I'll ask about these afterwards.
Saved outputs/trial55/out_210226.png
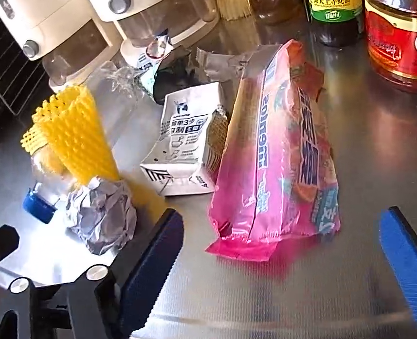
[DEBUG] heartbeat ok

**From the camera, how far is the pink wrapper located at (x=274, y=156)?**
175 mm.

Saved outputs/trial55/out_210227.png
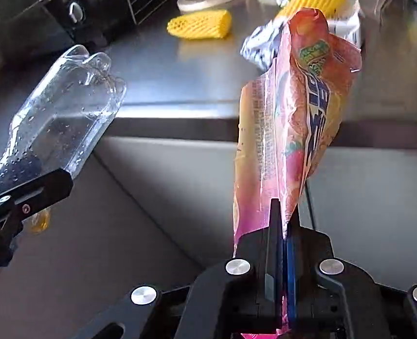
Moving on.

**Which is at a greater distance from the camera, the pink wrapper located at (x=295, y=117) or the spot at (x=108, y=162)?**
The spot at (x=108, y=162).

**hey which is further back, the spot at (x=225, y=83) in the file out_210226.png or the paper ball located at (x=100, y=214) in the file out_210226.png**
The spot at (x=225, y=83) in the file out_210226.png.

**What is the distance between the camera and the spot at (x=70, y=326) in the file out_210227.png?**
467 mm.

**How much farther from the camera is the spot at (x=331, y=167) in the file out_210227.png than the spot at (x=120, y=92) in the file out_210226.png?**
48 mm.

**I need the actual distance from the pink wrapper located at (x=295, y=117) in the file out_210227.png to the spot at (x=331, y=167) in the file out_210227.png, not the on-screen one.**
223 mm.

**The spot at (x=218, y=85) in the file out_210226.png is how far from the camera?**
227 mm.

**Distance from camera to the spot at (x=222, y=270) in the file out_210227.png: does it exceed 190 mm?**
No.

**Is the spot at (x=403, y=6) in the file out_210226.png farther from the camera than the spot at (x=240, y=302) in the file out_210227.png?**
Yes.

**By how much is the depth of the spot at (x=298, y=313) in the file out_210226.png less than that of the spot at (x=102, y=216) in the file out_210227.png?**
414 mm.

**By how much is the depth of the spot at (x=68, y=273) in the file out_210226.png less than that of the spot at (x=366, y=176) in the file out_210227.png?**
76 mm.

